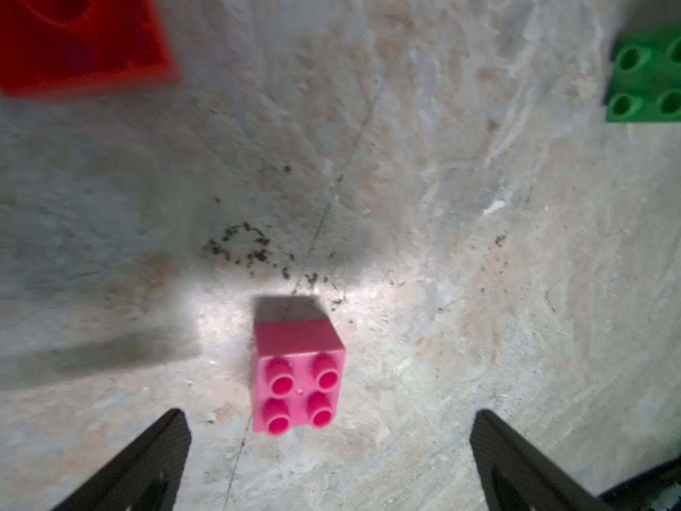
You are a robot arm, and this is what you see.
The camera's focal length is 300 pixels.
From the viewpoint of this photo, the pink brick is 4 inches away.
